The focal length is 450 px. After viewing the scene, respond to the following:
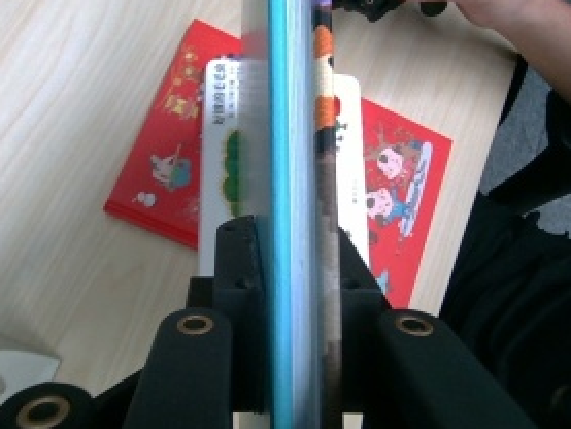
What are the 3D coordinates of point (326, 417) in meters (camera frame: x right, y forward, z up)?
(0.006, 0.065, -0.030)

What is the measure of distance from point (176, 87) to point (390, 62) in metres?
0.20

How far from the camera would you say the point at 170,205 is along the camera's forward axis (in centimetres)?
32.3

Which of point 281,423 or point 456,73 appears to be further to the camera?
point 456,73

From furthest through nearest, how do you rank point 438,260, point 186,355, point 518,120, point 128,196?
point 518,120 > point 438,260 > point 128,196 > point 186,355

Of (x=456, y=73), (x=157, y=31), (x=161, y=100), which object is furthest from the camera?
(x=456, y=73)

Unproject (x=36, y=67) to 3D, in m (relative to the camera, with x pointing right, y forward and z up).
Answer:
(-0.192, 0.324, 0.114)

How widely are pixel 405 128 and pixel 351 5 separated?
112 millimetres

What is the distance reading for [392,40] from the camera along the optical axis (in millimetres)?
427

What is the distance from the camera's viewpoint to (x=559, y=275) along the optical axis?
485mm

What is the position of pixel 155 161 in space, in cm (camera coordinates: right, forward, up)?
(-9.7, 32.6, 3.9)

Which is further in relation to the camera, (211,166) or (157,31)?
(157,31)

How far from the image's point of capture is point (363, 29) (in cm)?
42.0

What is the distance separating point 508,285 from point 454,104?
19.7 centimetres

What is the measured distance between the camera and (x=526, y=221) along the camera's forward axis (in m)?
0.55

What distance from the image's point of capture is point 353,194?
355 mm

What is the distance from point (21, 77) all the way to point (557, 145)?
0.51 m

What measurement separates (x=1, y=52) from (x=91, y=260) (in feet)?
0.58

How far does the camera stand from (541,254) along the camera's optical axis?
0.51m

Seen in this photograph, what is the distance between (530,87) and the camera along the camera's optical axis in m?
1.34

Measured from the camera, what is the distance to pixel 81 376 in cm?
29.1

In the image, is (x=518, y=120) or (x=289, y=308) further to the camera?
(x=518, y=120)
